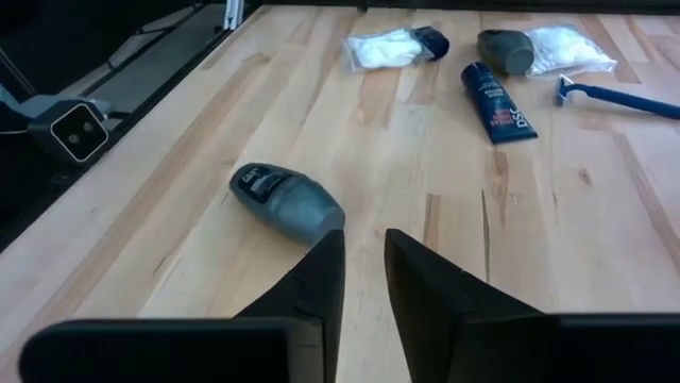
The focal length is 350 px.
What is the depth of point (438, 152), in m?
0.32
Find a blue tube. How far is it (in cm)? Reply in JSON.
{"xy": [497, 101], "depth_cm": 34.2}
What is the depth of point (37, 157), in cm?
32.1
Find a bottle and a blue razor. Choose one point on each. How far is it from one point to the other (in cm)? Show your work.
Bottle: pixel (287, 200), depth ≈ 23.9 cm
Blue razor: pixel (615, 98), depth ≈ 34.4 cm
Offset in the image plane ≈ 33.0 cm
Depth offset = 34.4 - 23.9 = 10.5 cm
Distance = sqrt(offset in the image plane^2 + depth offset^2) = sqrt(33.0^2 + 10.5^2) = 34.6 cm
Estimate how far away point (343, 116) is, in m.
0.37
